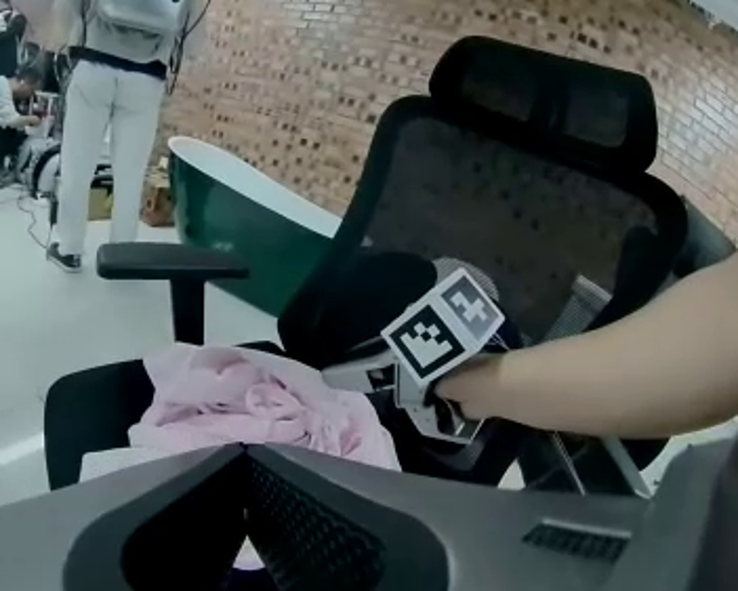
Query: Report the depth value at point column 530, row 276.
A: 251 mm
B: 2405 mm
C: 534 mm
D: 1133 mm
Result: C: 534 mm
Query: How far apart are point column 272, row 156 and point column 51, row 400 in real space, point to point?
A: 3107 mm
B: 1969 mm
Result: B: 1969 mm
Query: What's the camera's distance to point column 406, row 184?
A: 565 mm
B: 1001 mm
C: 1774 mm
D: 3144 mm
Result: A: 565 mm
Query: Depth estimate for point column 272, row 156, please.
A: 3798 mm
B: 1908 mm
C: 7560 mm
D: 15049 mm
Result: B: 1908 mm
